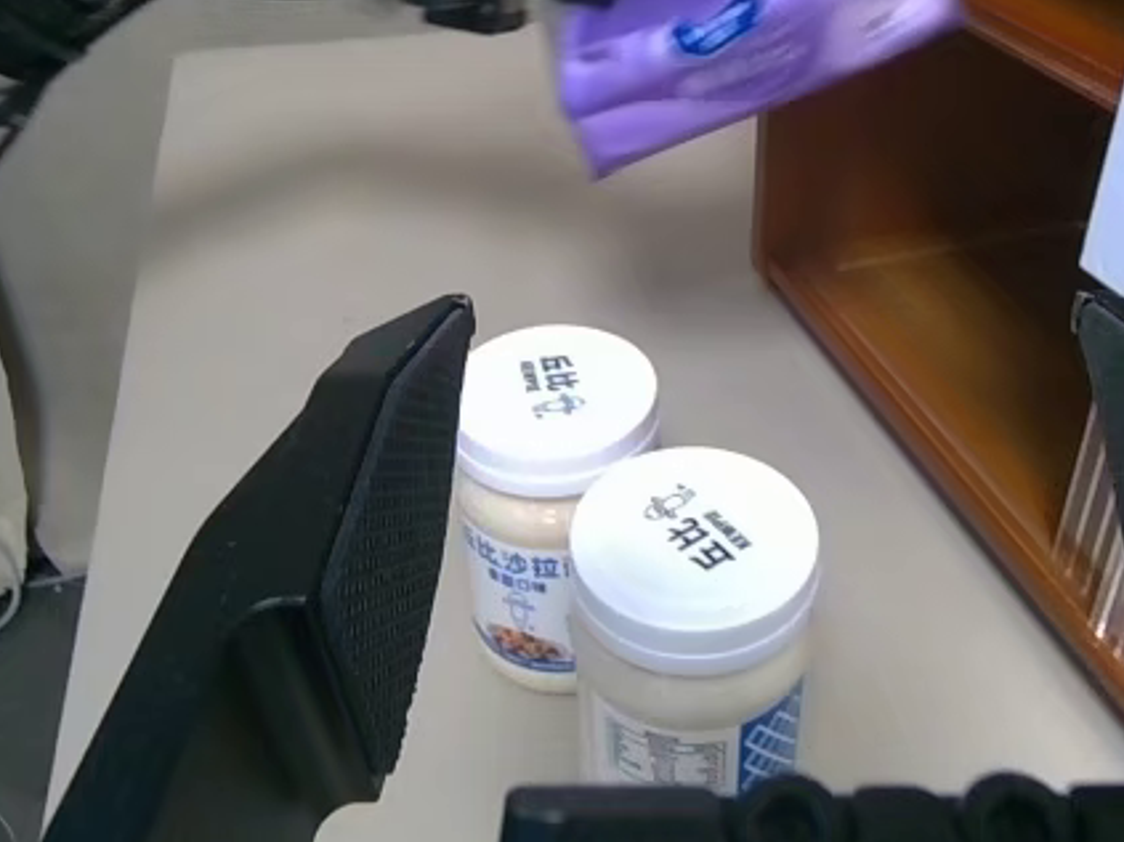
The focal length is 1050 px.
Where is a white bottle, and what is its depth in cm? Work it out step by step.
Position in the image: (559, 397)
Opposite edges: (526, 684), (570, 328)
Apparent span = √((570 − 526)² + (684 − 328)²) = 359 px
Actual span ≈ 9.8 cm
Distance from the camera = focal length × actual span / apparent span = 1050 × 9.8 / 359 = 28.7 cm
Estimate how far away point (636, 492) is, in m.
0.234
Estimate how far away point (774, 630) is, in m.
0.210
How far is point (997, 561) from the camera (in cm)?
34.3
